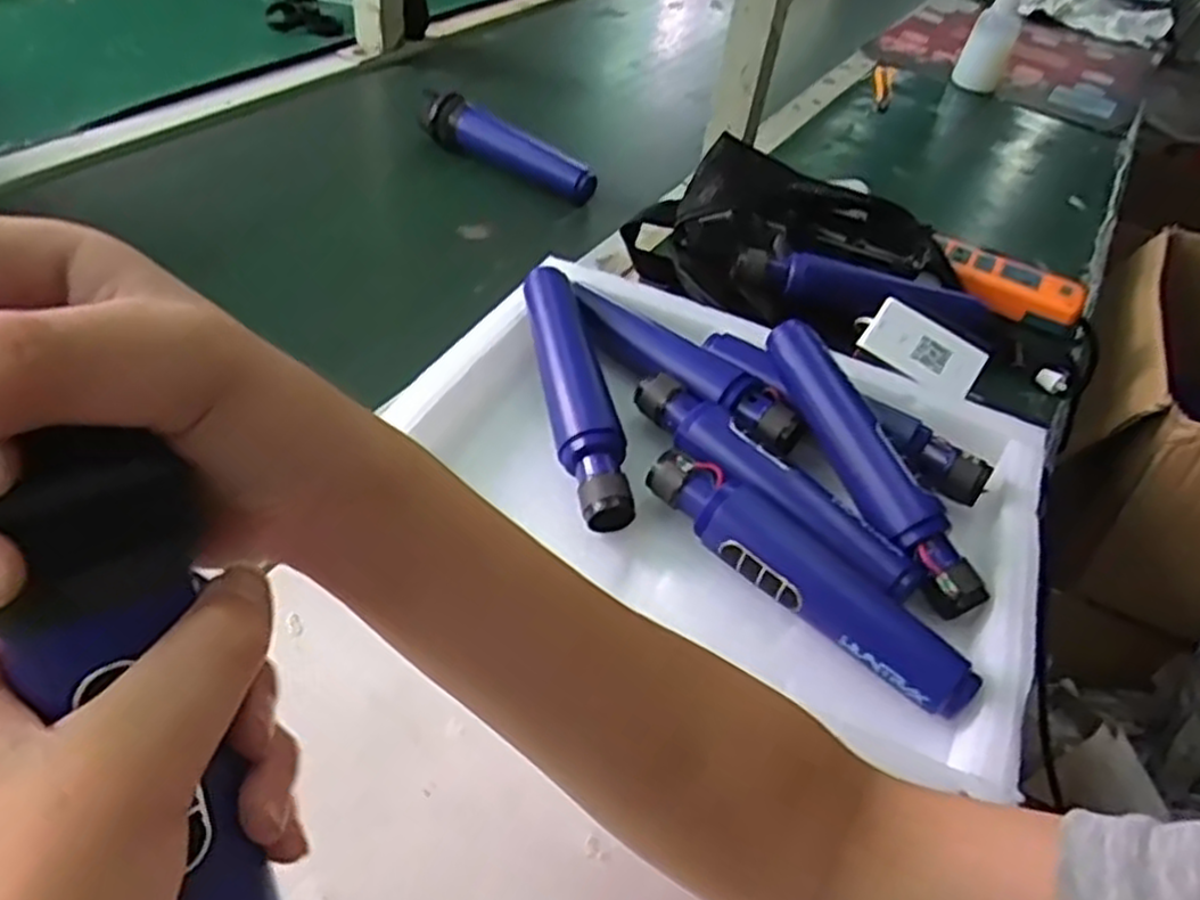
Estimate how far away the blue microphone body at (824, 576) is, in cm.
42.0
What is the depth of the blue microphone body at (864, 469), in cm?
46.4
